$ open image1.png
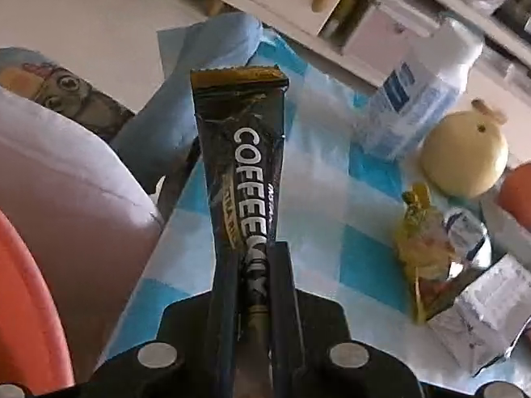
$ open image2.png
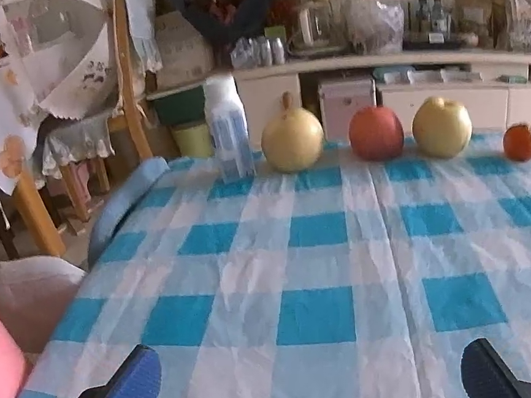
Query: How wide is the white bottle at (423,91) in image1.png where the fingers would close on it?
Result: approx. 5.8 cm
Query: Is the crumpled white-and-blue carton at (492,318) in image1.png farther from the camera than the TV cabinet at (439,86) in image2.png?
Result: no
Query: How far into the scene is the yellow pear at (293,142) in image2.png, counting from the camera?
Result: approx. 44.7 cm
